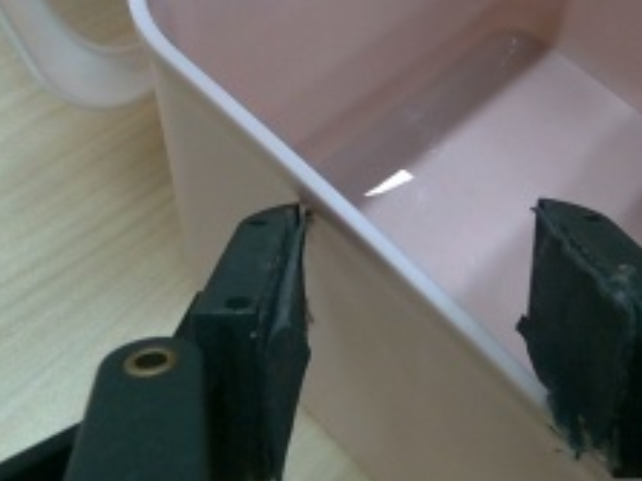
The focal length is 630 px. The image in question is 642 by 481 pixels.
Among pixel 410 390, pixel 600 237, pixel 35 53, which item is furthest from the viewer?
pixel 35 53

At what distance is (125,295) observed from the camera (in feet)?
0.712

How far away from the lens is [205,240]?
0.172 meters

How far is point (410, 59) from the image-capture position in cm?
24.5

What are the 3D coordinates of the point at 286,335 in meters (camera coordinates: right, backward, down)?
(-0.004, -0.082, 0.012)

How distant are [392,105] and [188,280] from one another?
111 mm

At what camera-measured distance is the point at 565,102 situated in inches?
10.89

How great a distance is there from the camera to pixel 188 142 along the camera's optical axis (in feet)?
0.386

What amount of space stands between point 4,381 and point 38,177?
74 millimetres

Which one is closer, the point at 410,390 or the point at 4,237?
the point at 410,390

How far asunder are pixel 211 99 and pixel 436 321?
0.149 ft

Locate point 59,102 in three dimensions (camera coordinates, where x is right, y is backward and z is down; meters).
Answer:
(-0.101, -0.248, -0.054)

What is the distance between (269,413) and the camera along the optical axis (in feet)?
0.247

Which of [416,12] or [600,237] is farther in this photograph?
[416,12]

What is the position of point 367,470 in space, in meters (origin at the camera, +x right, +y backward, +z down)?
(0.015, -0.195, 0.071)

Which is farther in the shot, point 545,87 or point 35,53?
point 545,87

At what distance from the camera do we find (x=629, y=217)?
252mm

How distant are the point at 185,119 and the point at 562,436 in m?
0.075

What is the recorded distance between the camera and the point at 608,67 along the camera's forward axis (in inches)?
10.93

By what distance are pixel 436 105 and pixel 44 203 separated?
0.159m

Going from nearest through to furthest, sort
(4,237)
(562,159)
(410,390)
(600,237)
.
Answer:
(600,237), (410,390), (4,237), (562,159)

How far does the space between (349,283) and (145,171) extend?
159mm

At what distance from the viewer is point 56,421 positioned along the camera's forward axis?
7.76 inches
